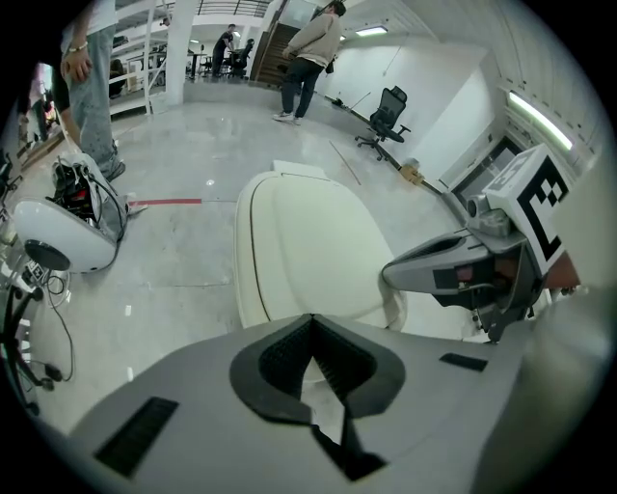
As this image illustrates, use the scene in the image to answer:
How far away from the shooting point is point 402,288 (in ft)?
0.406

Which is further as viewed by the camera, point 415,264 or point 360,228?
point 360,228

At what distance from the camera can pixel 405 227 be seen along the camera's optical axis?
111.2 centimetres

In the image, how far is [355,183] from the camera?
3.793ft

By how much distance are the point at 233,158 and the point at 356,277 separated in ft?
3.393

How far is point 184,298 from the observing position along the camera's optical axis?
0.377 meters

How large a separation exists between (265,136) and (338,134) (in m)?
1.439

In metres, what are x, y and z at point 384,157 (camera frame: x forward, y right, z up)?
(2.159, 1.332, 1.556)

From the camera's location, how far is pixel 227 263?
489 mm

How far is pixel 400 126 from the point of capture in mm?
1860

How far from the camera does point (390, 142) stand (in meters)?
2.121

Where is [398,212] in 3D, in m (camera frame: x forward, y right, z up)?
(1.199, 0.831, 0.307)

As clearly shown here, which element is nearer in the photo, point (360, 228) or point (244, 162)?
point (360, 228)

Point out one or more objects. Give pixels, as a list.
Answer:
- black office chair (387, 108)

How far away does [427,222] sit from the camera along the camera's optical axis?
56.18 inches

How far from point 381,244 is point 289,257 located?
13.7 cm

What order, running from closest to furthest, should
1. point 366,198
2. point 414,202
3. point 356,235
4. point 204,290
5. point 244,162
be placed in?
point 356,235 < point 204,290 < point 244,162 < point 366,198 < point 414,202

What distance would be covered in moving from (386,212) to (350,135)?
2053 millimetres
